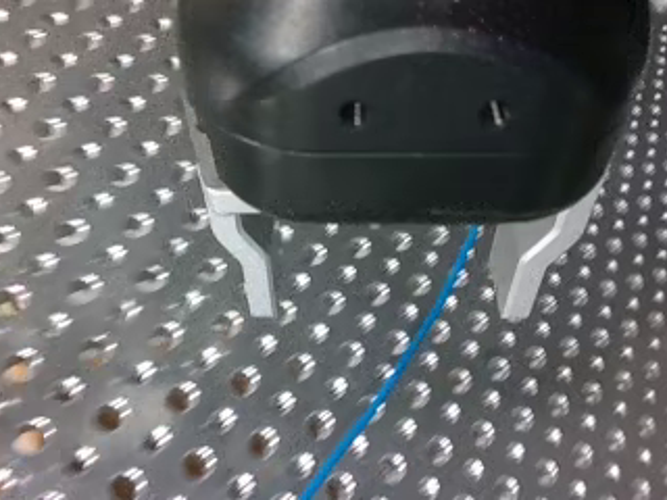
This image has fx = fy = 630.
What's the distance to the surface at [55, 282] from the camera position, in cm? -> 19.2 cm
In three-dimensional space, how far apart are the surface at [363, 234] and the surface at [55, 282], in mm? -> 112 mm
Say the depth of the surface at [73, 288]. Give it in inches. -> 7.6 in
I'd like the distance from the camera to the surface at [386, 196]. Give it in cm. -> 9.0 cm
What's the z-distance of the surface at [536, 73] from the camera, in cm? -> 7.4 cm
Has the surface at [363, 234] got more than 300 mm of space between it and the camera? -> nope
